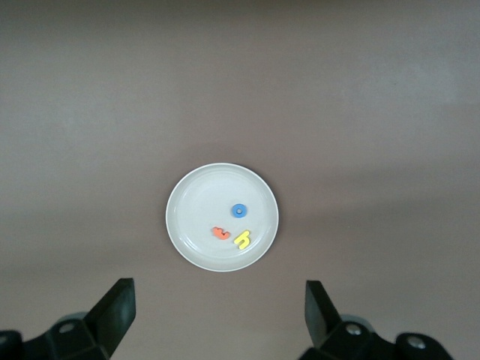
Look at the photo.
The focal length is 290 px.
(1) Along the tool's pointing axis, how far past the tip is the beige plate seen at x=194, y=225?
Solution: 366 millimeters
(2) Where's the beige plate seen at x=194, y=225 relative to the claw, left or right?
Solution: Left
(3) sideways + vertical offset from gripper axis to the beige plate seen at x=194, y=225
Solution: Left: 72 millimeters, down: 64 millimeters
